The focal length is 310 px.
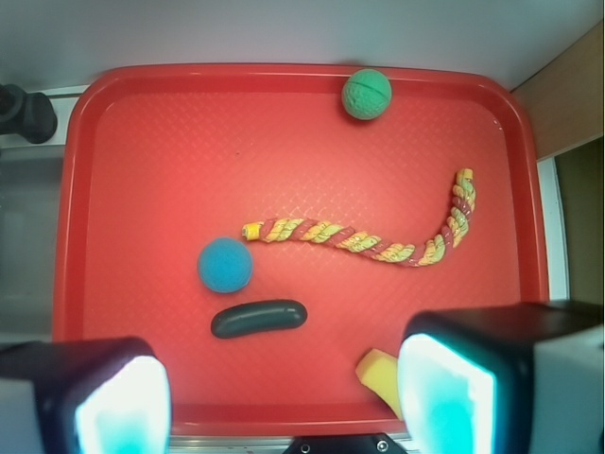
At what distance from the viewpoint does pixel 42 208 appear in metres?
0.26

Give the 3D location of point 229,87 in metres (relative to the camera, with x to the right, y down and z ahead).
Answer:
(-0.052, -0.128, 0.273)

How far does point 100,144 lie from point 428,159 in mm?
293

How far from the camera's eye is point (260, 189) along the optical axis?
10.59 inches

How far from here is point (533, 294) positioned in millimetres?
265

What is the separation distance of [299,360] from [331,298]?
58 millimetres

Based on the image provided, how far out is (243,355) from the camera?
0.26 m

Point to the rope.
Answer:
(378, 241)

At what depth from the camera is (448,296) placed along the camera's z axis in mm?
271

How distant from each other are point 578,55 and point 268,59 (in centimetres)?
25.6

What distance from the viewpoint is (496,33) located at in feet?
0.75

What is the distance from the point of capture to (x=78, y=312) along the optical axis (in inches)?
9.72

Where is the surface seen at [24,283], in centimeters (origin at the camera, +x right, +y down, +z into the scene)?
(-22.8, 4.5, 25.2)

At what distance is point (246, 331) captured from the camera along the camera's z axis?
24.2 centimetres

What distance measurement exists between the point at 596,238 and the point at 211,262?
1.134 ft
